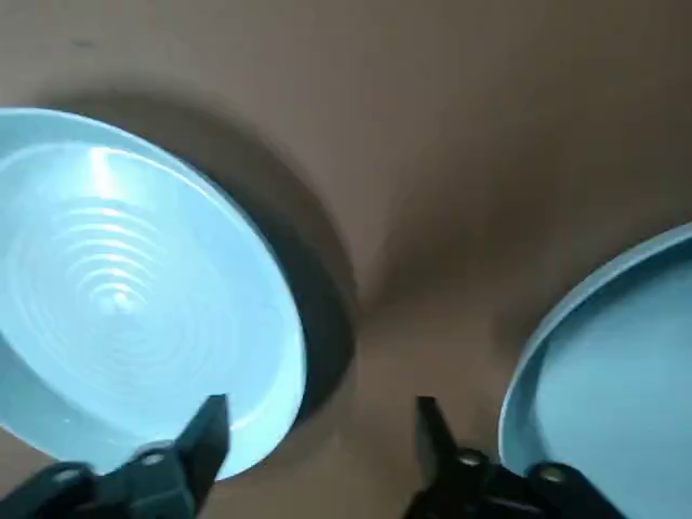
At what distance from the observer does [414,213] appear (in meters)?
0.156

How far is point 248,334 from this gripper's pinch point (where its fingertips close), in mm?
53

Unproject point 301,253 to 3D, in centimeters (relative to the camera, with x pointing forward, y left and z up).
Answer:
(16.9, 1.9, 0.3)

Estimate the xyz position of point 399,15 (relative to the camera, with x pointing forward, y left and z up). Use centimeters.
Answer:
(13.0, -1.6, 7.7)

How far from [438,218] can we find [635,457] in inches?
5.75

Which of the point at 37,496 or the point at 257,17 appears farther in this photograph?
the point at 257,17

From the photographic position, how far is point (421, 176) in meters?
0.150

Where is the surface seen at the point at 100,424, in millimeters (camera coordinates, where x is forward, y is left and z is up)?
(227, 135, -89)

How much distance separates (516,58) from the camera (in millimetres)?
130

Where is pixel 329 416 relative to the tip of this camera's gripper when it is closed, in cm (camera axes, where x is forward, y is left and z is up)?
(4.8, 0.0, -2.1)

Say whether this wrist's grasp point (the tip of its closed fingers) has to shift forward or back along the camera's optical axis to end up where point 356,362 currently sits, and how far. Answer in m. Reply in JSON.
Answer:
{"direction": "forward", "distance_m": 0.033}

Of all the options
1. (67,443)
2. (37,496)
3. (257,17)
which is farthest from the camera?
(67,443)

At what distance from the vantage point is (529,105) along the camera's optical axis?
0.135 meters

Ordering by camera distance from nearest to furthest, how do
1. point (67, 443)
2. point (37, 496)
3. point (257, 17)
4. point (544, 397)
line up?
point (37, 496) < point (257, 17) < point (544, 397) < point (67, 443)

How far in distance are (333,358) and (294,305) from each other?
35mm

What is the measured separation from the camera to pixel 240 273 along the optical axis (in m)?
0.175

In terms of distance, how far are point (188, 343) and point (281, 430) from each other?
0.194 ft

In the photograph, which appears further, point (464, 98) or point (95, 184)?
point (95, 184)

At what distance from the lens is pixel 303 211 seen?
0.162 meters

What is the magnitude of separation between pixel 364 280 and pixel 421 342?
0.037 metres

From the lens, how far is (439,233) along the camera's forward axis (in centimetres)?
15.8

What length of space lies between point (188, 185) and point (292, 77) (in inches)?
2.26

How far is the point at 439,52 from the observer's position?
132 mm

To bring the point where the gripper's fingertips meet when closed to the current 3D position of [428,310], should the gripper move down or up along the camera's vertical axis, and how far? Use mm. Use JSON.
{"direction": "up", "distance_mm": 34}

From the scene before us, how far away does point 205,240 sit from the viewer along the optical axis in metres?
0.171

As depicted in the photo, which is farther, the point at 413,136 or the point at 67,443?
the point at 67,443

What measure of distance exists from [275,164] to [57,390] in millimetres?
179
